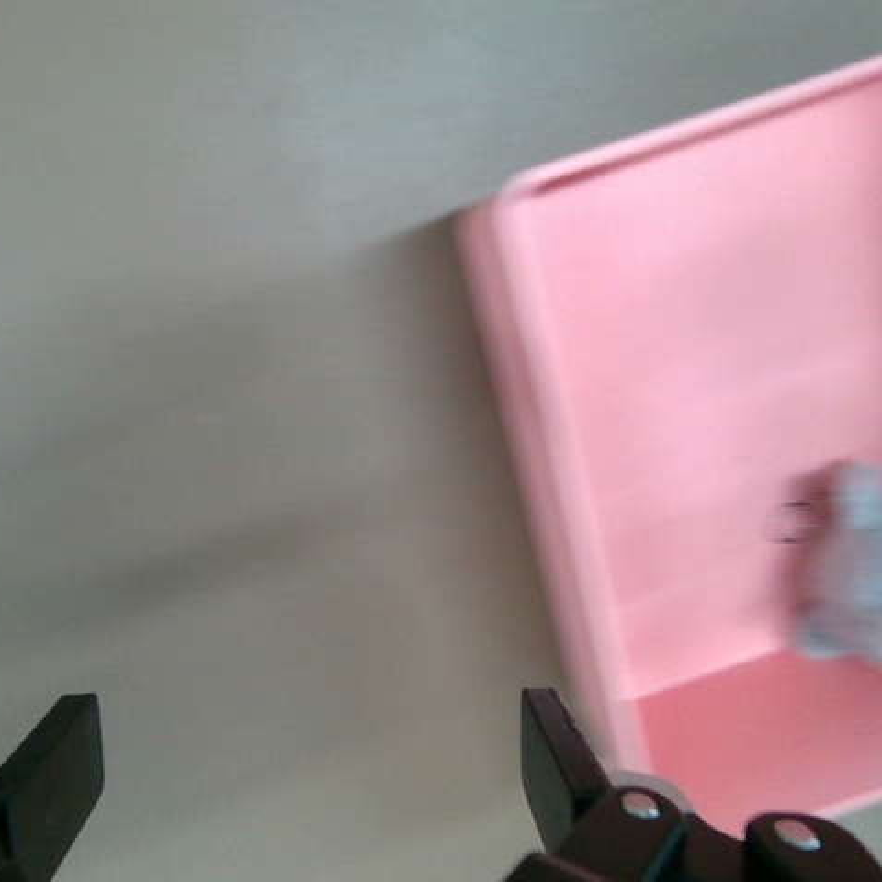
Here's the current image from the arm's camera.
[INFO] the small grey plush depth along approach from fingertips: 6.8 in
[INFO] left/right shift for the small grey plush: right 10.4 in
